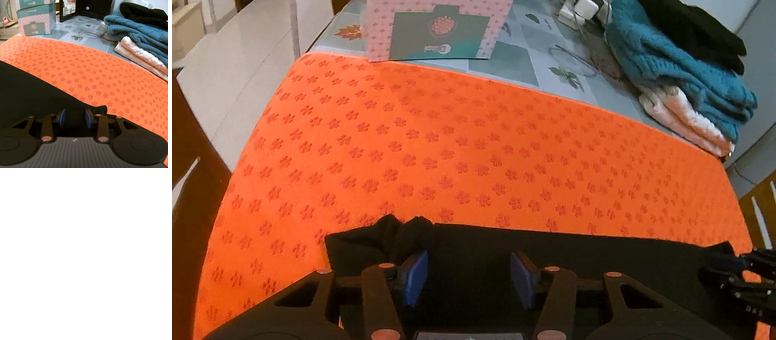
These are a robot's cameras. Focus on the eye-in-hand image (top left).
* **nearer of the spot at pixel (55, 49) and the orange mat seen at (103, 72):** orange mat seen at (103, 72)
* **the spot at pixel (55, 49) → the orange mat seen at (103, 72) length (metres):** 0.180
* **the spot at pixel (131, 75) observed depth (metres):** 0.274
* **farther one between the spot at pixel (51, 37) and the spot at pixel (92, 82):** spot at pixel (51, 37)
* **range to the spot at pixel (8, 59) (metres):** 0.261
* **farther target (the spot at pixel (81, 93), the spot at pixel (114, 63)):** spot at pixel (114, 63)
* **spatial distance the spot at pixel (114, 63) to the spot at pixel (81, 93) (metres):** 0.158
